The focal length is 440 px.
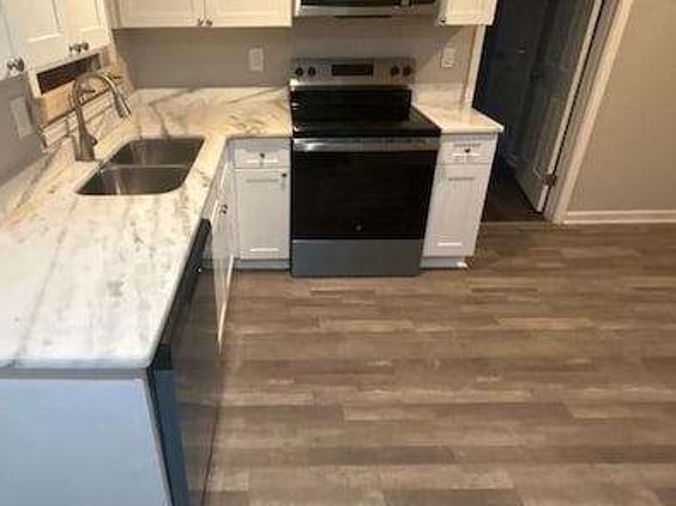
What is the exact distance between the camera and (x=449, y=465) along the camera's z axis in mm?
1743

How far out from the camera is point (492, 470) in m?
1.75

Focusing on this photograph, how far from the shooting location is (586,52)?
2.95 meters

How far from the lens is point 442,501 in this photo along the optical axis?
1629 mm

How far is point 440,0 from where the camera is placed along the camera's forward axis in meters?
2.26

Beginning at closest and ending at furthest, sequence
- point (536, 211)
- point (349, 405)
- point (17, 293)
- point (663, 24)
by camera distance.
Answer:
point (17, 293) < point (349, 405) < point (663, 24) < point (536, 211)

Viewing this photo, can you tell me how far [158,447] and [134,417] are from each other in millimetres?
112

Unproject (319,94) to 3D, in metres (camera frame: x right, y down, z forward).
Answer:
(-0.13, -0.94, 2.53)

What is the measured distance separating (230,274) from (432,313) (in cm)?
108

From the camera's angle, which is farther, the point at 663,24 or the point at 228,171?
the point at 663,24

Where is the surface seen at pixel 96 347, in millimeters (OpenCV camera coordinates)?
(-472, 182, 817)

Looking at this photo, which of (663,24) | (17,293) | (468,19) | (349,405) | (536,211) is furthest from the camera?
(536,211)

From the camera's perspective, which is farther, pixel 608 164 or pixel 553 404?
pixel 608 164

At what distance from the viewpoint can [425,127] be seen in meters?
2.25

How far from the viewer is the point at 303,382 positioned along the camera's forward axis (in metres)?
1.97

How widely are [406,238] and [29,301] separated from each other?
196 centimetres

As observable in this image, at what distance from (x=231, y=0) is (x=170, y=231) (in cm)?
151

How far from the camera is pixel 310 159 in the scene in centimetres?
222

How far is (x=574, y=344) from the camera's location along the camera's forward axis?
2359mm

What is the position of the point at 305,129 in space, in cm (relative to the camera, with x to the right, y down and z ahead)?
(-18, -64, 218)

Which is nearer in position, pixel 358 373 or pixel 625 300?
pixel 358 373

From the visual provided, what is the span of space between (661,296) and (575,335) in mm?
710

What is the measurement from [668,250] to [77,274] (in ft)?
11.4
